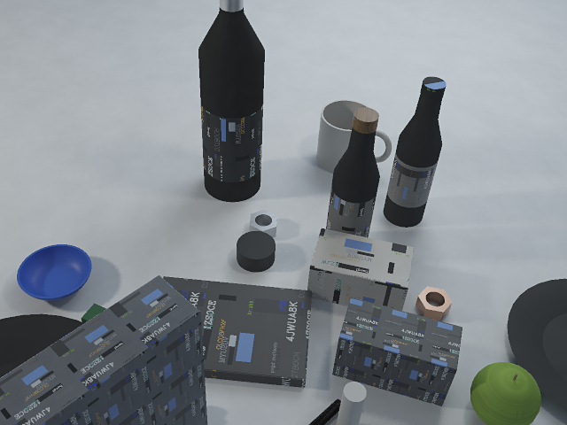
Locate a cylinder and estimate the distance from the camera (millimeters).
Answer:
(255, 251), 890 millimeters

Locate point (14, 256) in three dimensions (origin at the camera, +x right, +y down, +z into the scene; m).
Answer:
(-0.367, 0.060, 0.898)

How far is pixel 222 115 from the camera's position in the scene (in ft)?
2.916

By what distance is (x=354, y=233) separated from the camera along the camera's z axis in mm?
877

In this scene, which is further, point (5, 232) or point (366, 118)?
point (5, 232)

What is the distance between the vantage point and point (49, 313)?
0.831m

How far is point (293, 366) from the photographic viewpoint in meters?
0.773

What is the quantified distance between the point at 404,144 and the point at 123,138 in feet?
1.573

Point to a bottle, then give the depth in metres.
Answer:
[355, 179], 0.818 metres

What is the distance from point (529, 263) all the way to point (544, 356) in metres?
0.163

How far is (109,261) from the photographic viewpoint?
89.9 cm

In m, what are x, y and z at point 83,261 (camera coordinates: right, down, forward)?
(-0.266, 0.066, 0.876)

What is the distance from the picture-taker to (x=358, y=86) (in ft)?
4.096

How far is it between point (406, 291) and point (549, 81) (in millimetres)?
705

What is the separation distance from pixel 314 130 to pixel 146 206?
0.332m

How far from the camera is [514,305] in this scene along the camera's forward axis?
2.807 ft

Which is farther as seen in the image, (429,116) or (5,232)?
(5,232)

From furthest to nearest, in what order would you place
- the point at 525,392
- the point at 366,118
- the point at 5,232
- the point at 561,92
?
the point at 561,92
the point at 5,232
the point at 366,118
the point at 525,392

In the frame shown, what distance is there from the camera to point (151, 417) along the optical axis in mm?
539
